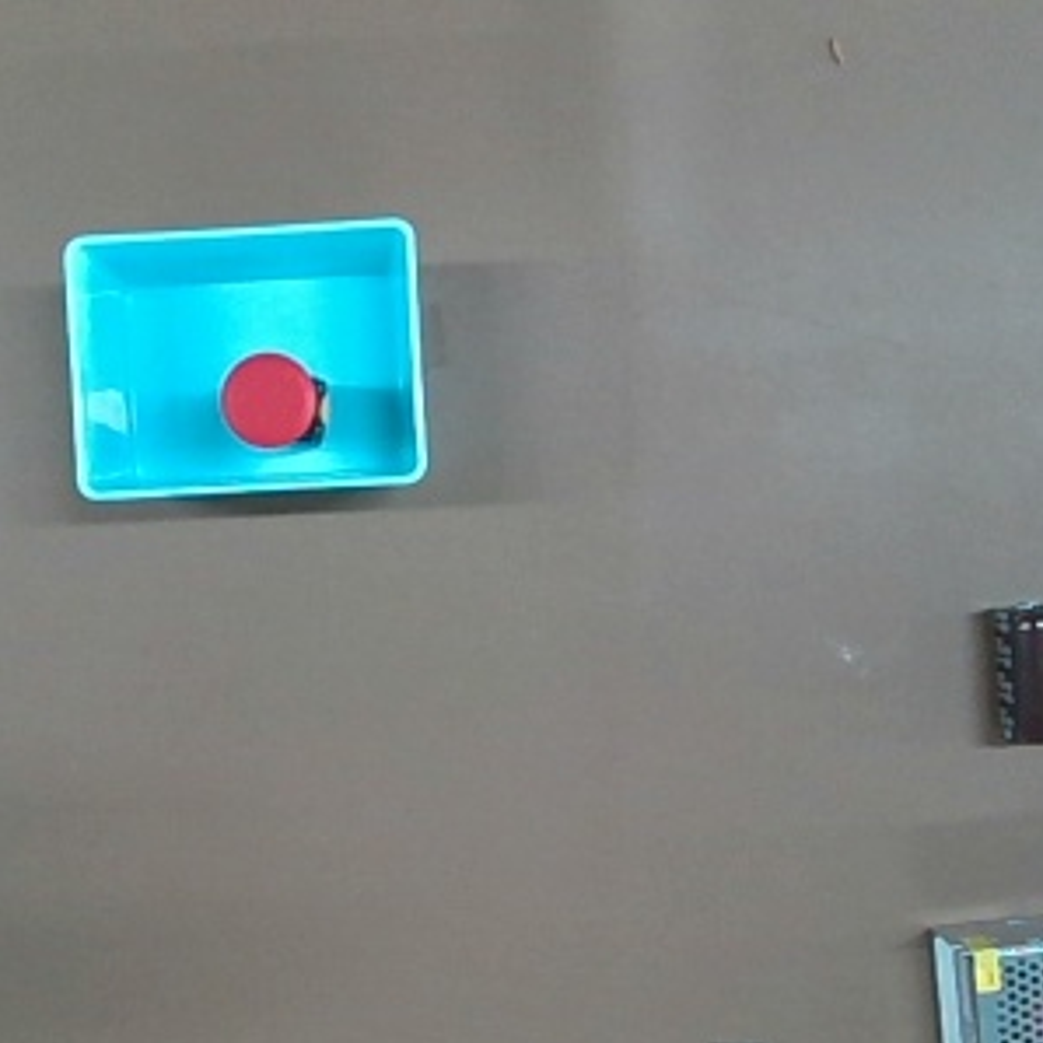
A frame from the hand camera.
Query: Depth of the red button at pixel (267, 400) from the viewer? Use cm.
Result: It's about 54.8 centimetres away.
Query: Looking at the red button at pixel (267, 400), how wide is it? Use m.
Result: Maybe 0.039 metres.
